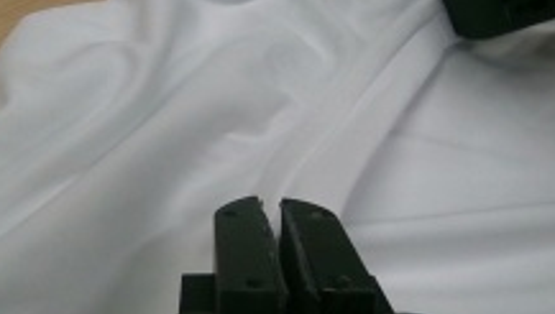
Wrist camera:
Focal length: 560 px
[request] Is distance camera to the white garment near <103, 200> smaller than 9 centimetres? Reply YES or NO.
[reply] NO
[request] Of the two, point <31, 169> and point <126, 90>, which is closest to the camera? Use a full sentence.
[reply] From the camera's viewpoint, the closer of point <31, 169> and point <126, 90> is point <31, 169>.
[request] what depth is point <356, 134> at
Use a full sentence.
[reply] The range from the camera to point <356, 134> is 16.7 centimetres.
[request] Work out how far point <267, 264> is from the camera's viewpoint. Use a full sentence.
[reply] Relative to the camera, point <267, 264> sits at a depth of 8.2 centimetres.
